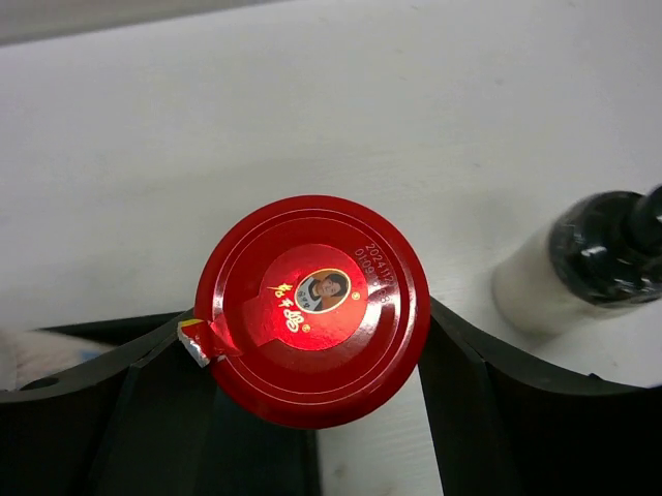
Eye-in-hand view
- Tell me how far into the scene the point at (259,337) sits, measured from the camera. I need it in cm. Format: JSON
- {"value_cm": 11.1}
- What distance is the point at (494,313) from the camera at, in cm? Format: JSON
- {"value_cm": 29.4}
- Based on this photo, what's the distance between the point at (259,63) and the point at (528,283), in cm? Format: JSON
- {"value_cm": 30.7}
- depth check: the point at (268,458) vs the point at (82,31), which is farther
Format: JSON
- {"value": "point at (82,31)"}
